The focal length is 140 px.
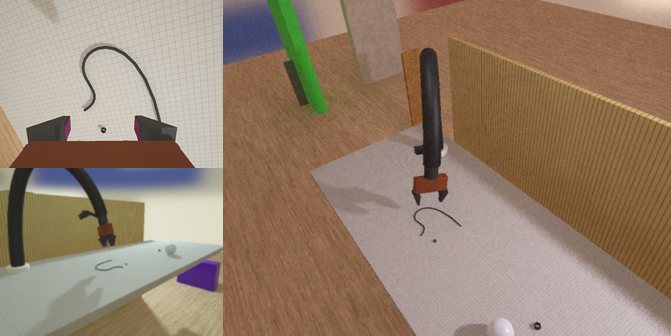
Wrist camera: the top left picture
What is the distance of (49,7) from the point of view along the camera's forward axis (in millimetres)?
208

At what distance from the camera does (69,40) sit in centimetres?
22.2

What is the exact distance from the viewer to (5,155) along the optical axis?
1.476 metres

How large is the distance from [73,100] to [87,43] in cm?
10.6

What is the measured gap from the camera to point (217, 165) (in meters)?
0.265

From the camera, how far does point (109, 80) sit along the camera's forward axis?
0.236 m

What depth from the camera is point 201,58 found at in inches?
8.05

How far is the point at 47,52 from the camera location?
0.767 feet

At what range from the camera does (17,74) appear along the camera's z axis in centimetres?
25.8

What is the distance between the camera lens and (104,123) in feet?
0.879

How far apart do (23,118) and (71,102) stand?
0.124 m

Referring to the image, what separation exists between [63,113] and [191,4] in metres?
0.265

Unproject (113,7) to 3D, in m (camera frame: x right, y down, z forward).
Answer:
(0.003, -0.106, 0.197)

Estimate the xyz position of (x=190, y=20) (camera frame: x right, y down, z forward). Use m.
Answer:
(0.103, -0.083, 0.190)

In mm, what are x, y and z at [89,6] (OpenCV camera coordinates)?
(-32, -109, 201)
